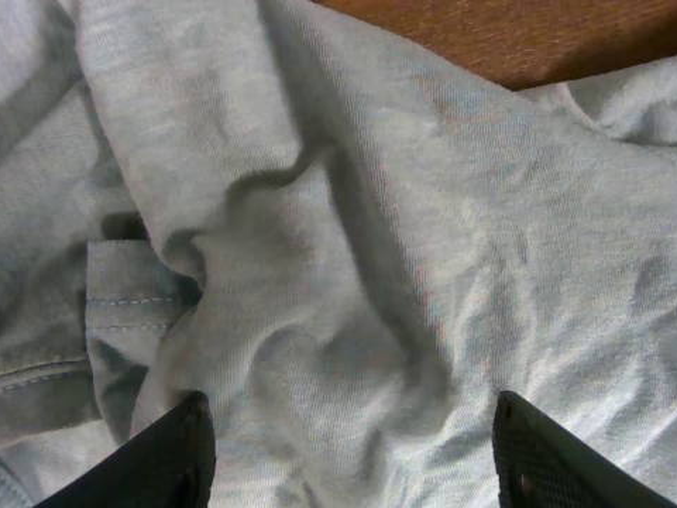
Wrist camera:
Input: How far does the camera sit from the point at (x=340, y=258), in centimetres? Answer in JSON.
Output: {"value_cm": 10.3}
Input: I want to know how far the point at (x=186, y=357) is from the camera. Report lengths in centimetres. Answer in JSON.
Output: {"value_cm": 9.8}
Input: What distance separates the point at (x=169, y=160) from the camera, in centimetres? Answer in JSON.
Output: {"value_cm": 9.9}
Input: The point at (x=169, y=160) is how far from the point at (x=57, y=251), in centimetres? Answer in JSON.
Output: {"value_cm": 3.5}
Input: At what distance from the camera does the point at (x=533, y=291) appear, in centimetres? Answer in JSON.
Output: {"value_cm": 11.1}
Input: For this image, determine the depth of the point at (x=57, y=251). Report lengths in centimetres. Answer in JSON.
Output: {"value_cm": 10.7}
Input: Give me the depth of the point at (x=628, y=418). Report lengths in centimetres. Answer in JSON.
Output: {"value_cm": 11.4}
